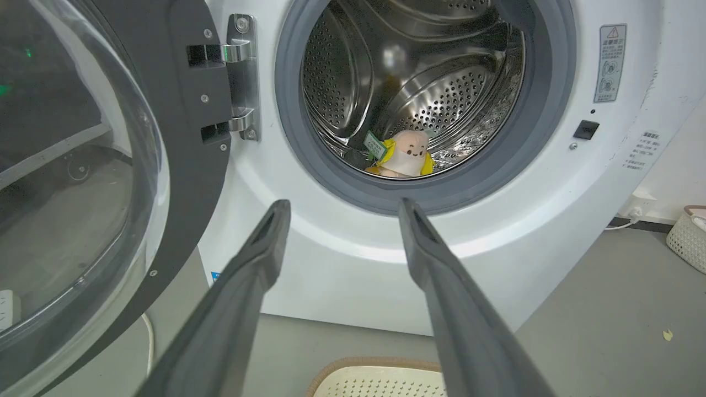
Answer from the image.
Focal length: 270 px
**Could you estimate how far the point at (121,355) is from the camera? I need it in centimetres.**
Looks like 50.1 cm.

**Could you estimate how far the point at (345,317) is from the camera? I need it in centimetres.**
Looks like 55.9 cm.

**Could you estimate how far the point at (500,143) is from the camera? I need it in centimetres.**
Looks like 39.6 cm.

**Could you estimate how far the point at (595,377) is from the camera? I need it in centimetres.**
Looks like 55.0 cm.

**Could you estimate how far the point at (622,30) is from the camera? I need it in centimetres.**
Looks like 26.8 cm.

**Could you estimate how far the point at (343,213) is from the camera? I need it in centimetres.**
Looks like 43.3 cm.

